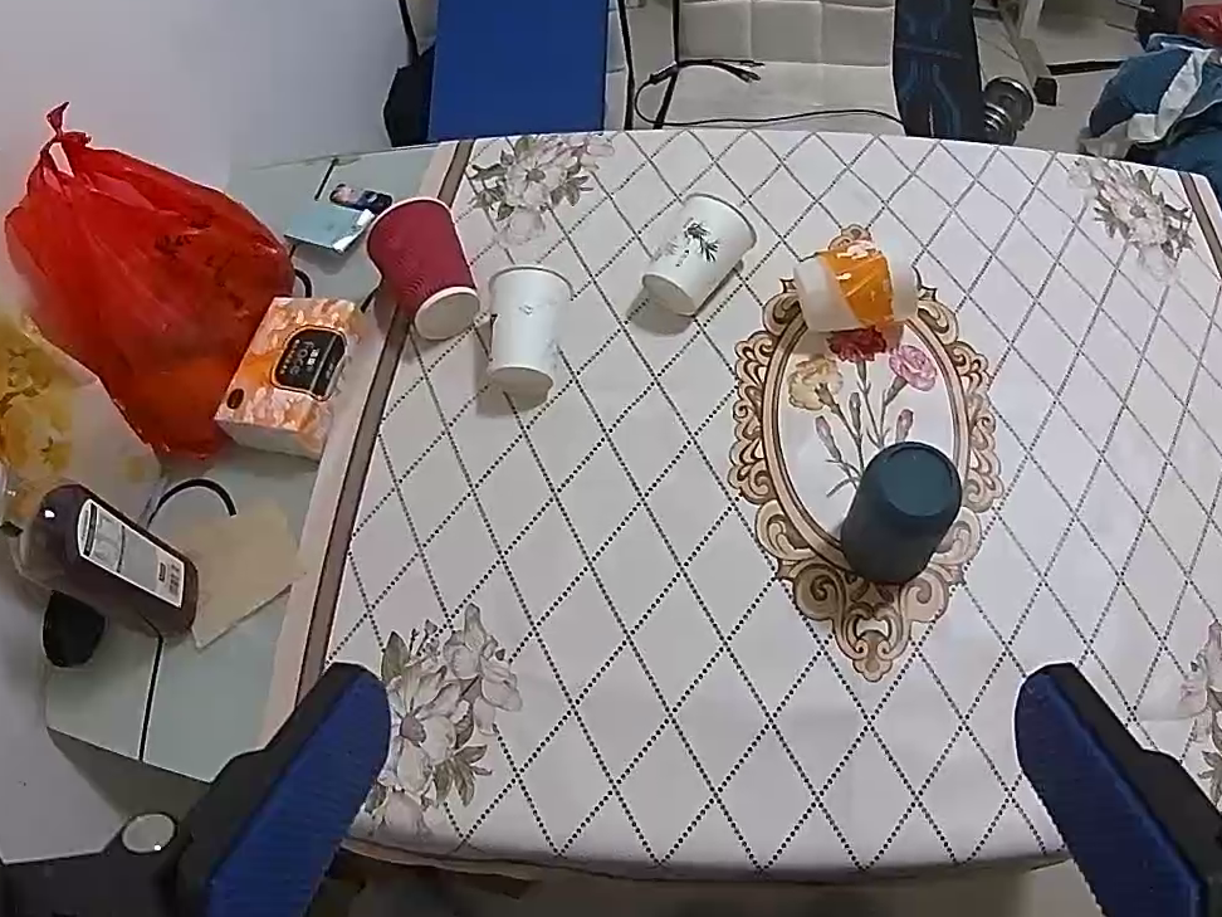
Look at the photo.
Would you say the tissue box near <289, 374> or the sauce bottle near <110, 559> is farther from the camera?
the tissue box
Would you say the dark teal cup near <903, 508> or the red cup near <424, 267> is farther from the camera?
the red cup
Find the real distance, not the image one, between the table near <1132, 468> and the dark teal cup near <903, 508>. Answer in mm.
265 mm
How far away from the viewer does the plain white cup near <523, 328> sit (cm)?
58.3 cm
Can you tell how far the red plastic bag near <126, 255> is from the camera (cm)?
50.1 cm
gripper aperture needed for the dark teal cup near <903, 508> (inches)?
2.5 in
